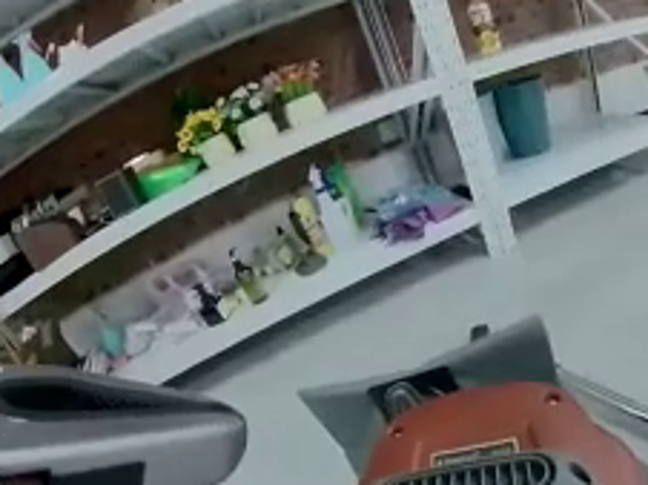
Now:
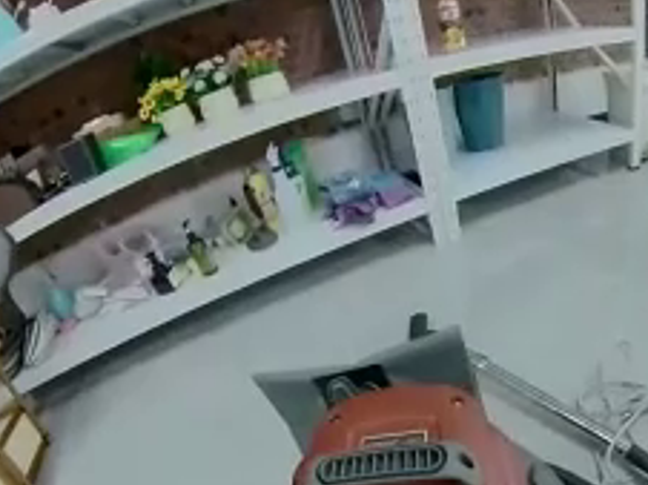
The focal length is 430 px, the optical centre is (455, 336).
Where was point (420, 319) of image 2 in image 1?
[481, 330]
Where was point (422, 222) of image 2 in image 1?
[474, 233]
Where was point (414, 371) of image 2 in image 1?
[487, 371]
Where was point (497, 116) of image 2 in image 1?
[541, 119]
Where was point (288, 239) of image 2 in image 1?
[337, 261]
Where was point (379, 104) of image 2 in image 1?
[419, 118]
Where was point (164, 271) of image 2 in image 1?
[213, 302]
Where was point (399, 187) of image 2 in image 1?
[447, 200]
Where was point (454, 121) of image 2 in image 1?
[497, 128]
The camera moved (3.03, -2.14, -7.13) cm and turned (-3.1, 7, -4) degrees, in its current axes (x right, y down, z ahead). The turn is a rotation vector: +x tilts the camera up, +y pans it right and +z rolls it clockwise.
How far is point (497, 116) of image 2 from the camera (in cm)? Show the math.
In image 1: (541, 119)
Lens distortion: too large to triangulate
Depth ≈ 149.9 cm
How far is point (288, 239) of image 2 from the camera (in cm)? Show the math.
In image 1: (337, 261)
Lens distortion: too large to triangulate
Depth ≈ 127.5 cm
